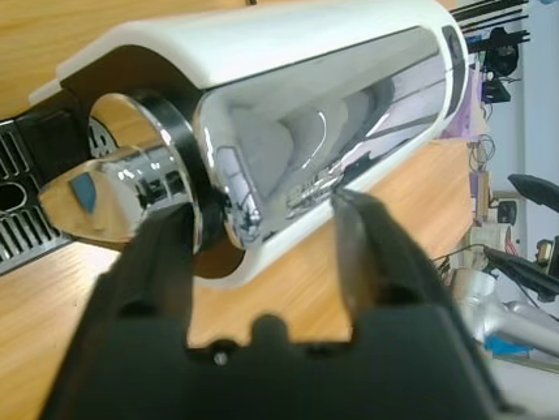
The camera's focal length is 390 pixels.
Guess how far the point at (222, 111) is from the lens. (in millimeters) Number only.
112
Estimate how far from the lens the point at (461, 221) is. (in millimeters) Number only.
932
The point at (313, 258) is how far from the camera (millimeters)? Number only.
508
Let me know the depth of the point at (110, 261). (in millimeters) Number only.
297
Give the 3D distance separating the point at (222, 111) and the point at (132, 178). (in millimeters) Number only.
35
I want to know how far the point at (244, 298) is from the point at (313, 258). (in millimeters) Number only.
128
